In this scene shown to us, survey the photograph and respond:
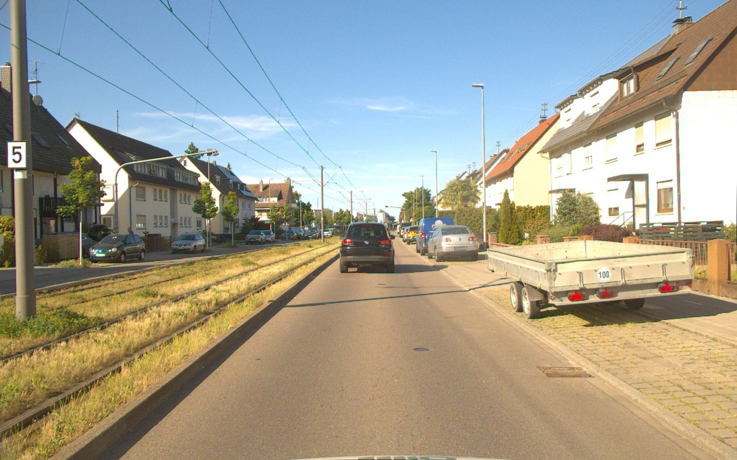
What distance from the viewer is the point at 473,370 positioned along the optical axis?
22.1ft

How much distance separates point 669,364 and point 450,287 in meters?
8.86

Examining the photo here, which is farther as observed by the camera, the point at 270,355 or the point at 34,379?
the point at 270,355

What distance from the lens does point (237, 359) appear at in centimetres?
726

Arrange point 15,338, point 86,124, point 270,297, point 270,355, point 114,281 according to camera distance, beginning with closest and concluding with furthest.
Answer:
point 270,355, point 15,338, point 270,297, point 114,281, point 86,124

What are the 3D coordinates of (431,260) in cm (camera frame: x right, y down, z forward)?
(251, 142, 2737)

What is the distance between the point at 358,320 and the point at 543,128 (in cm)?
4937

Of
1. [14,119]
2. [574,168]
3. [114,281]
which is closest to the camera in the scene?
[114,281]

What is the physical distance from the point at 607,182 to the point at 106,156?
4473 cm

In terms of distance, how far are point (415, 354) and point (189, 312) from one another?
4.73m

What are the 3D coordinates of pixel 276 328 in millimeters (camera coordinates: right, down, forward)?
(-1491, 1481, 9400)

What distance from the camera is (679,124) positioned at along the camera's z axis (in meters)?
24.5

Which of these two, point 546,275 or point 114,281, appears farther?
point 114,281

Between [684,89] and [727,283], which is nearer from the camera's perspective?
[727,283]

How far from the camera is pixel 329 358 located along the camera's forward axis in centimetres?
731

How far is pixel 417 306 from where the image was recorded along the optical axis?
1204 cm

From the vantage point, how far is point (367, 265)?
66.0ft

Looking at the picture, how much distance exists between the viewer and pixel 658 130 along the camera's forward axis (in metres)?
26.6

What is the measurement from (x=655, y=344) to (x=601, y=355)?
0.92 metres

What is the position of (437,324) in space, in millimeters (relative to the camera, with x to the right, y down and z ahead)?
(1001, 1496, 9915)

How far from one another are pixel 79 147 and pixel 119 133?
1555 cm

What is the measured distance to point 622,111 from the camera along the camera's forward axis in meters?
29.8

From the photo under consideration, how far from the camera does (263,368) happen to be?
6.74 metres
